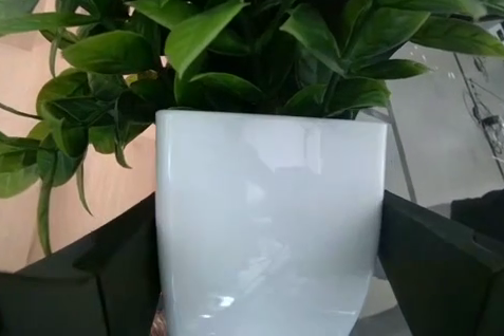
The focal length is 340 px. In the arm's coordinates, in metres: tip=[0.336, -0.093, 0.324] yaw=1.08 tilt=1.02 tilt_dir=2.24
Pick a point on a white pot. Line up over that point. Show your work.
White pot: at (269, 189)
Where the gripper would land: (275, 209)
Gap right in the picture ≈ -0.019 m
Gap up in the picture ≈ -0.007 m (measured in the arm's xy plane; from this camera angle, the point appears above the landing spot)
Picture right, in the arm's axes = (cos(yaw), sin(yaw)) = (cos(1.08), sin(1.08)) = (0.471, 0.882)
Picture up, in the arm's axes = (-sin(yaw), cos(yaw)) = (-0.882, 0.471)
Move = gap right · picture right + gap up · picture up = -0.019 · (0.471, 0.882) + (-0.007) · (-0.882, 0.471) = (-0.003, -0.020) m
New position = tip + move = (0.336, -0.093) + (-0.003, -0.020) = (0.333, -0.113) m
Distance to move = √((-0.003)² + (-0.020)²) = 0.02022 m
Lined up before moving (within 0.02 m)? 0.02022 ≥ 0.02, so no
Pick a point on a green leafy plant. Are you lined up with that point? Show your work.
Green leafy plant: at (239, 44)
Where the gripper would land: (275, 209)
Gap right in the picture ≈ -0.029 m
Gap up in the picture ≈ 0.035 m
Picture right, in the arm's axes = (cos(yaw), sin(yaw)) = (cos(1.08), sin(1.08)) = (0.471, 0.882)
Picture up, in the arm's axes = (-sin(yaw), cos(yaw)) = (-0.882, 0.471)
Move = gap right · picture right + gap up · picture up = -0.029 · (0.471, 0.882) + 0.035 · (-0.882, 0.471) = (-0.045, -0.009) m
New position = tip + move = (0.336, -0.093) + (-0.045, -0.009) = (0.291, -0.102) m
Distance to move = √((-0.045)² + (-0.009)²) = 0.046 m
Lined up (within 0.02 m)? 0.046 ≥ 0.02, so no
